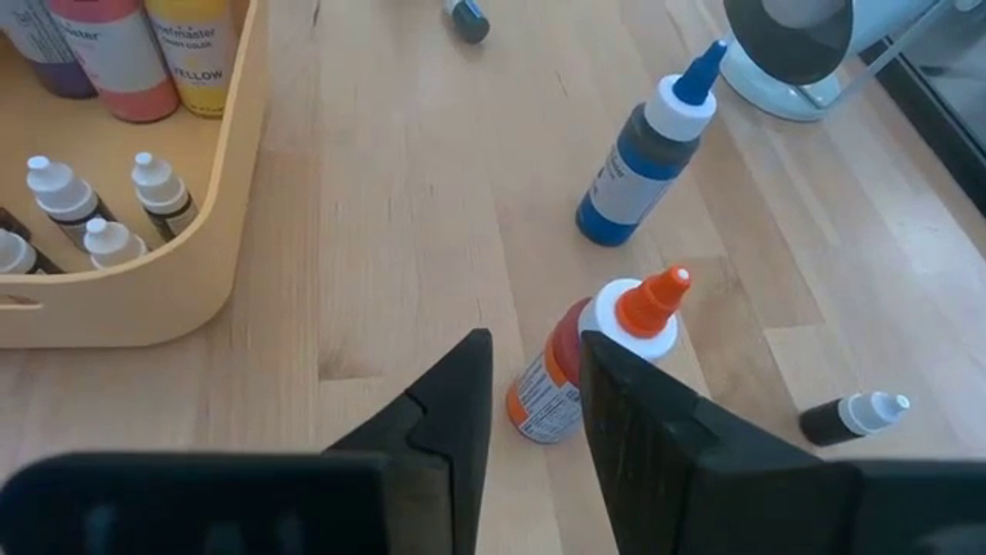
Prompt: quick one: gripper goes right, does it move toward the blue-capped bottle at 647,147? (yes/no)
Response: Yes.

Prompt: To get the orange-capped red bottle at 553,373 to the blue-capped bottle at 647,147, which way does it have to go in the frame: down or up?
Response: Up.

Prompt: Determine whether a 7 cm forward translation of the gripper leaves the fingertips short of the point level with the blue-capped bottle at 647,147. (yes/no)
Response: Yes.

